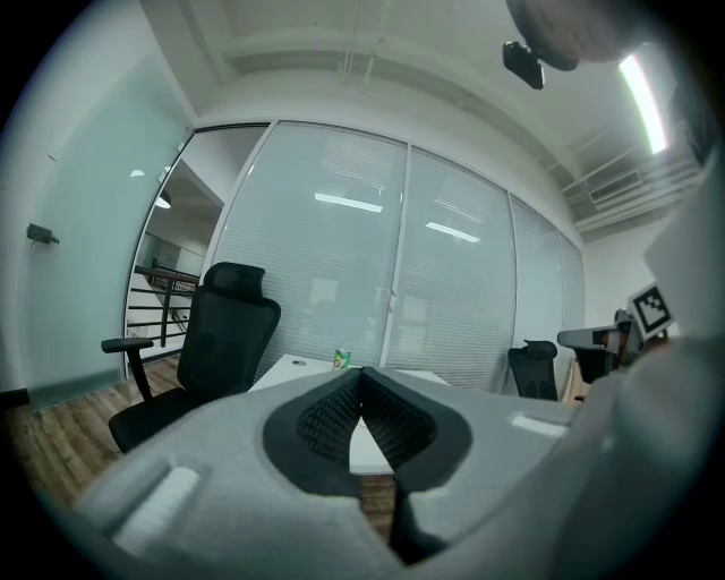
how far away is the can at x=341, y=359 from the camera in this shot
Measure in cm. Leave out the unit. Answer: 66.7
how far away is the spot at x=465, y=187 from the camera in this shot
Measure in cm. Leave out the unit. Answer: 116.1
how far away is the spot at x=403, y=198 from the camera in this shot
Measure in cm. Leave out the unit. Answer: 103.6
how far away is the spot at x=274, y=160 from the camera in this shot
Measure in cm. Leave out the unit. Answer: 92.7
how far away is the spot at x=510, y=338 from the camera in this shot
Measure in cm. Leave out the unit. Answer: 109.1
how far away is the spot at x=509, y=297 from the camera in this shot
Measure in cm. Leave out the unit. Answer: 112.3
